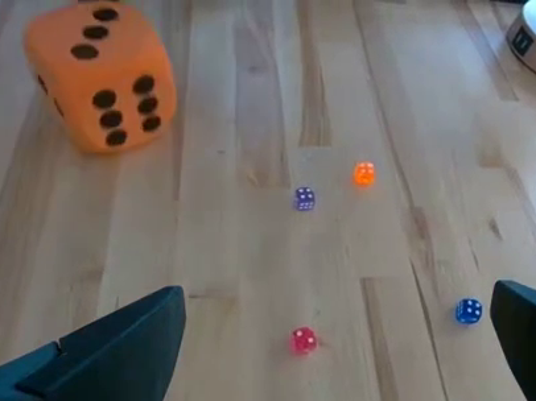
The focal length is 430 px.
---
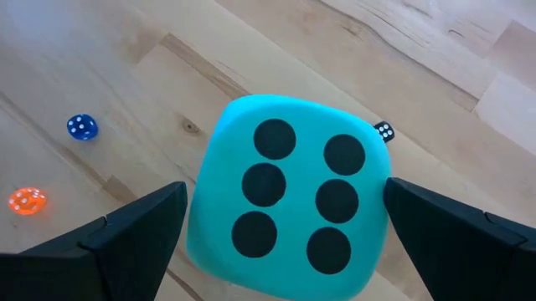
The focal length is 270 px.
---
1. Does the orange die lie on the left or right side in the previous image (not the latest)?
Left
